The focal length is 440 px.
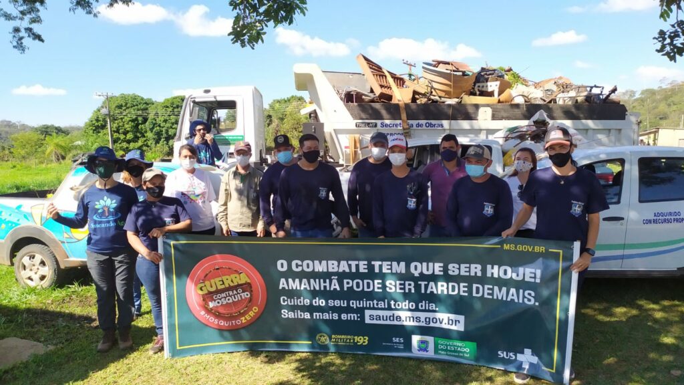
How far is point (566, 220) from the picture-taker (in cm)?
334

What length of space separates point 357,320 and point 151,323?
242 centimetres

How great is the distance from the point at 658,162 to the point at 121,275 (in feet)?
18.5

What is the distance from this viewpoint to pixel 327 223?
429cm

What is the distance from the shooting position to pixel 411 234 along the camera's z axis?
4.03m

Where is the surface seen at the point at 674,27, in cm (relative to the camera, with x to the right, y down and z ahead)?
(347, -172, 455)

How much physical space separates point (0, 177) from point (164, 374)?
98.8ft

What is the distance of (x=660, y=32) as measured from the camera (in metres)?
4.59

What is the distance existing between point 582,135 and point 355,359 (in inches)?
232

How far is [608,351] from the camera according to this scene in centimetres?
388

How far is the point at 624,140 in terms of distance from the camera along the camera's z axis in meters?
7.37

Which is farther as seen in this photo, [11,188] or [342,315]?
[11,188]

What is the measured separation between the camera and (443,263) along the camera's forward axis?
11.5 ft

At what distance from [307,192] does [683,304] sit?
4.38 m

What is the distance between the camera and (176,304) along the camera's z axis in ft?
12.6

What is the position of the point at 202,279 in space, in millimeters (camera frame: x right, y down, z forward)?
(-1228, 759, 3828)

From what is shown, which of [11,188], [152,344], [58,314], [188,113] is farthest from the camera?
[11,188]

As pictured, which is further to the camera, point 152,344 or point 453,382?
point 152,344

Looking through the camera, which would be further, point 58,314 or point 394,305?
point 58,314

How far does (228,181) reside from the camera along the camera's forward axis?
4594 mm

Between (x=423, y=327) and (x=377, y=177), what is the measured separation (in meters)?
1.37

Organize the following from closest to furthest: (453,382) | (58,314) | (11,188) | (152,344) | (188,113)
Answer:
(453,382) < (152,344) < (58,314) < (188,113) < (11,188)

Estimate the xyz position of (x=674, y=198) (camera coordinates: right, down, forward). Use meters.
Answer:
(3.53, 0.06, 4.63)
